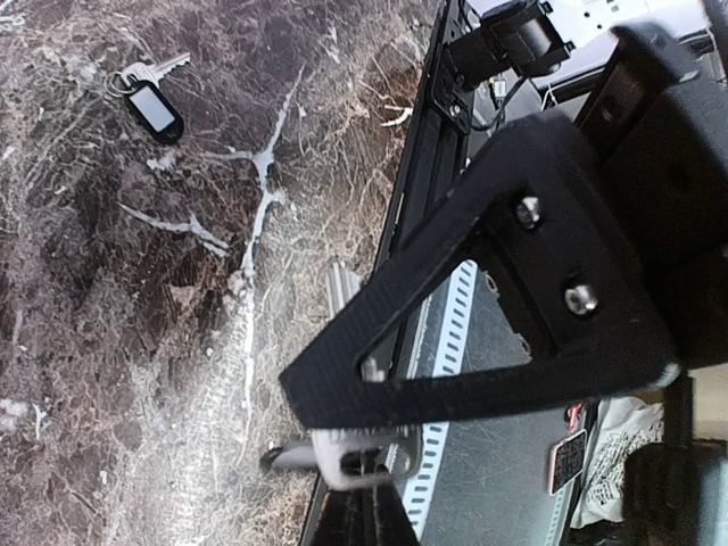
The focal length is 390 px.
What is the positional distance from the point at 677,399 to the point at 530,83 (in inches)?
27.31

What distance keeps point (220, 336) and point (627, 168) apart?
211 mm

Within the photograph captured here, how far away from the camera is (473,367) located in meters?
0.36

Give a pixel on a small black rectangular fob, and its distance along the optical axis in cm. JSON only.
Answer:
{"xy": [155, 112], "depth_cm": 20.1}

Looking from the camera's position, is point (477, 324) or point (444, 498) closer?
point (444, 498)

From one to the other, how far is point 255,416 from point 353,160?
0.20 metres

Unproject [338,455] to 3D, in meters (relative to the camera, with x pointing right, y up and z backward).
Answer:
(-0.004, -0.041, -0.083)

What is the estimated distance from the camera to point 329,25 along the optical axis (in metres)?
0.31

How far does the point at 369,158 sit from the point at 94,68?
21.9 centimetres

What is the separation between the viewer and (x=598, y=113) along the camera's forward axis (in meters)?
0.07

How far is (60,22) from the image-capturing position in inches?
6.35

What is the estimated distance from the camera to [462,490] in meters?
0.33

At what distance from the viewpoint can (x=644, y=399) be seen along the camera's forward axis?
2.487 ft

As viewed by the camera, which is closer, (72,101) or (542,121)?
(542,121)

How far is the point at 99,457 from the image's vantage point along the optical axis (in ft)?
0.52

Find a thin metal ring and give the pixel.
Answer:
(120,83)

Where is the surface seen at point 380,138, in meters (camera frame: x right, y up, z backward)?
(0.023, 0.119, -0.326)

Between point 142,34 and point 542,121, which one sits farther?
point 142,34

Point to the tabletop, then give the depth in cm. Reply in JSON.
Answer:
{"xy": [138, 320], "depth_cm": 18.7}

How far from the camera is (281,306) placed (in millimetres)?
245
